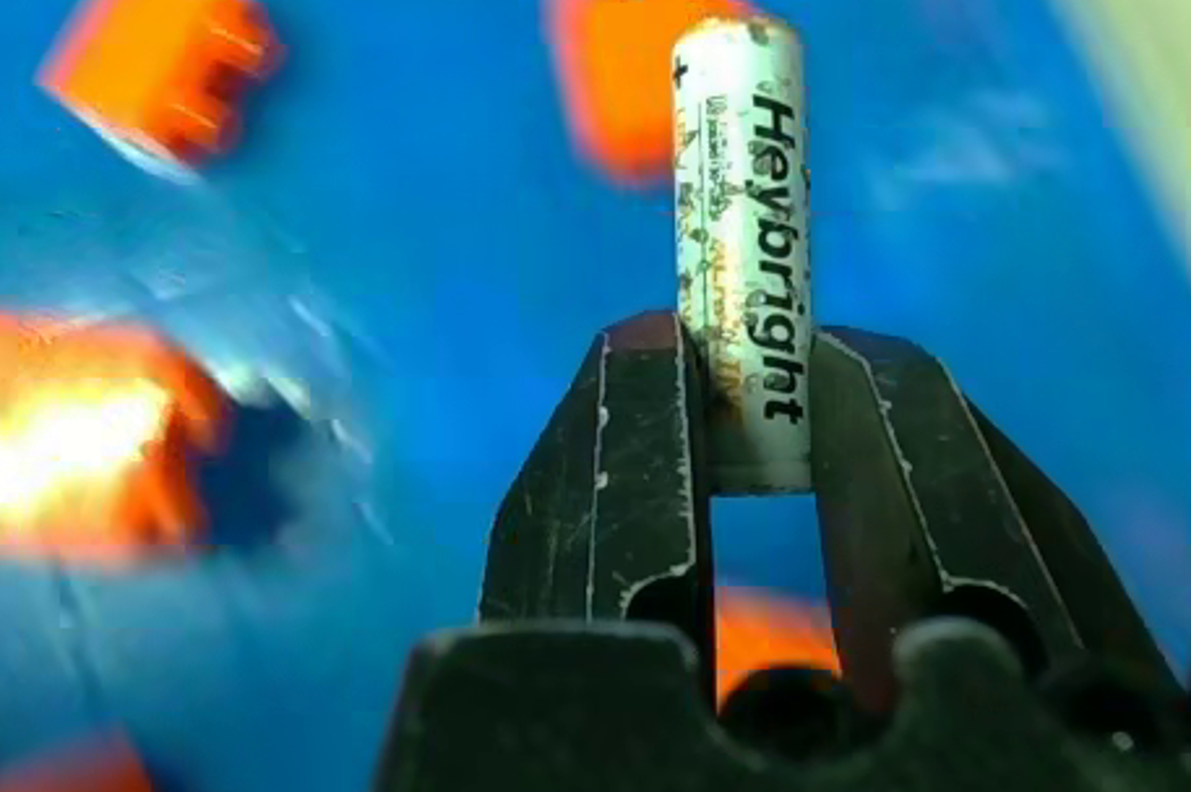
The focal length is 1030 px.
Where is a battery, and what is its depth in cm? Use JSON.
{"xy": [741, 100], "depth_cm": 10.5}
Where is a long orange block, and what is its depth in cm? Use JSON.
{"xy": [11, 433], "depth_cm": 13.5}
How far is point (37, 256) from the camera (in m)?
0.168
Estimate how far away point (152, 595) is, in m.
0.155
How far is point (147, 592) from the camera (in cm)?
15.5
